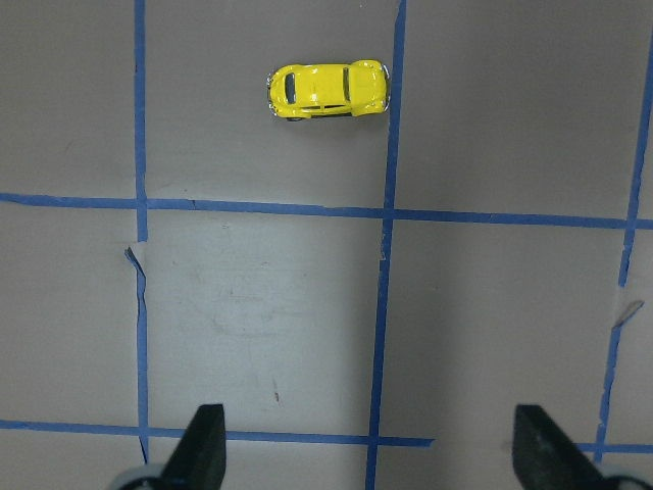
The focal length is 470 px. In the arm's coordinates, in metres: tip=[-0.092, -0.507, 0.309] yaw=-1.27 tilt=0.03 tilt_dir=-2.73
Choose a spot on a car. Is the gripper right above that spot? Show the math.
Car: at (354, 89)
Going straight down, the gripper lands at: (340, 262)
Error right in the image ≈ 0.012 m
Error up in the image ≈ 0.161 m
Image right, in the arm's axes = (cos(yaw), sin(yaw)) = (cos(-1.27), sin(-1.27)) = (0.296, -0.955)
Image up, in the arm's axes = (-sin(yaw), cos(yaw)) = (0.955, 0.296)
Move = error right × image right + error up × image up = 0.012 × (0.296, -0.955) + 0.161 × (0.955, 0.296) = (0.157, 0.036) m
Target = tip + move = (-0.092, -0.507) + (0.157, 0.036) = (0.065, -0.471) m
Distance to move = √(0.157² + 0.036²) = 0.161 m
Lined up (within 0.02 m)? 0.161 ≥ 0.02, so no
